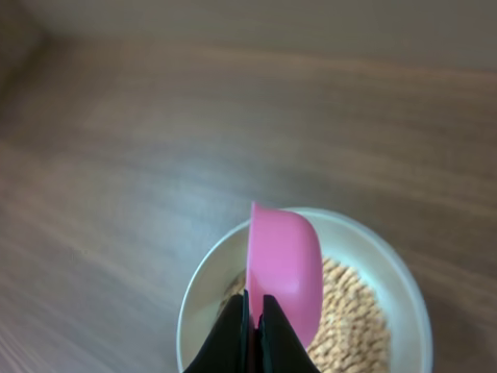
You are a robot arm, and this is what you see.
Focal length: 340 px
Operator: How big is the gap between the gripper tips and the bowl at column 351, row 244?
A) 18 centimetres
B) 10 centimetres
Robot: A)
